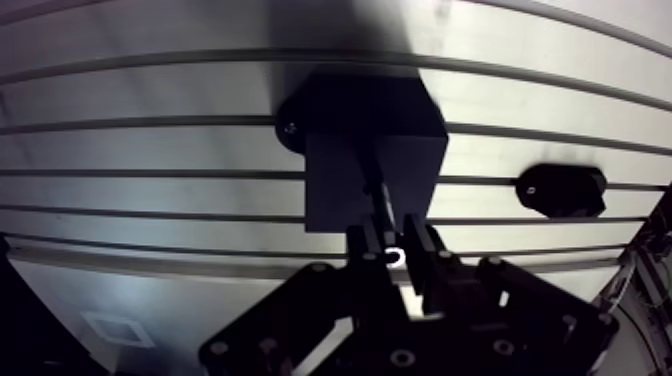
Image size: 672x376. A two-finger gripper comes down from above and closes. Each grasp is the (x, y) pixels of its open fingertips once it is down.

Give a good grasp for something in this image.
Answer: [[528, 218], [560, 155]]

